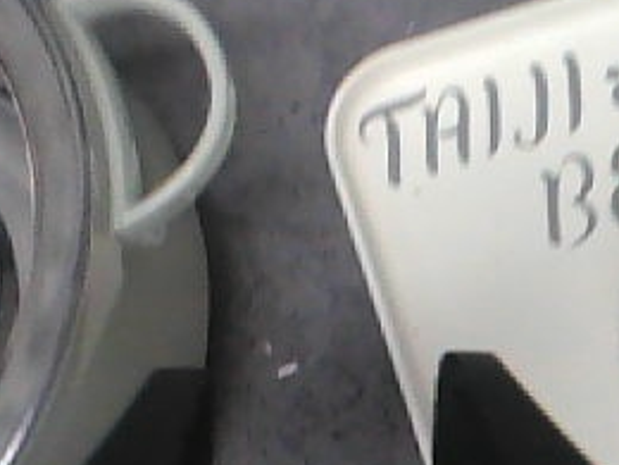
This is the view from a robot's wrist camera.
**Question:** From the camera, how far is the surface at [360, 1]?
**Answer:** 428 mm

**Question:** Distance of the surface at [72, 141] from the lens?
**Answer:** 285 mm

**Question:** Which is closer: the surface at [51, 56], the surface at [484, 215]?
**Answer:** the surface at [51, 56]

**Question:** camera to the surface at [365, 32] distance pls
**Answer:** 423 mm

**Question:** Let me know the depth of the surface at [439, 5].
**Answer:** 422 mm

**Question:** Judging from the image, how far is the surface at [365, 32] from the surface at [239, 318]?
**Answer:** 113 mm

